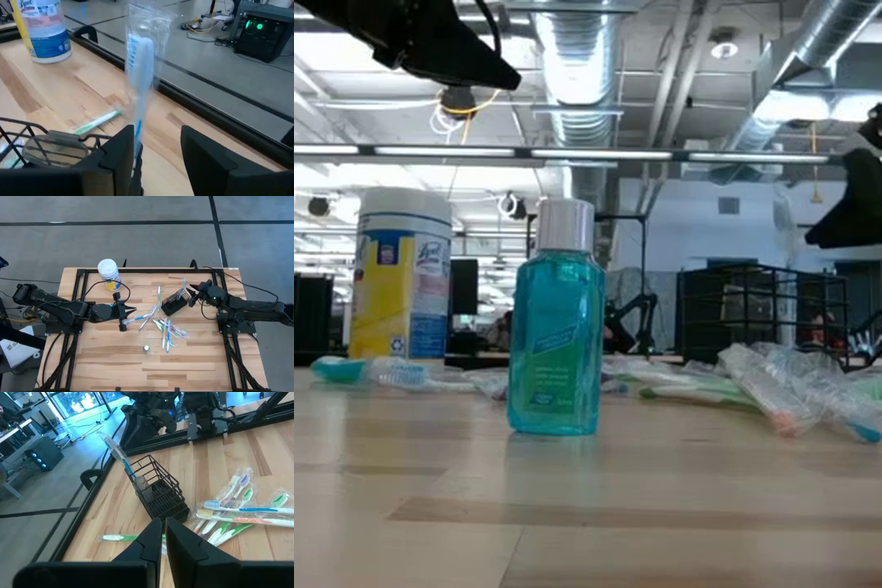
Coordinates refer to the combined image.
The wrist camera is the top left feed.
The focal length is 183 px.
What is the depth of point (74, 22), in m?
3.369
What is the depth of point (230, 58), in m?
2.398
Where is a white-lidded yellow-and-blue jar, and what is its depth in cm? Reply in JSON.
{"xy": [45, 31], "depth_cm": 41.4}
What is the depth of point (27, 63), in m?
0.466
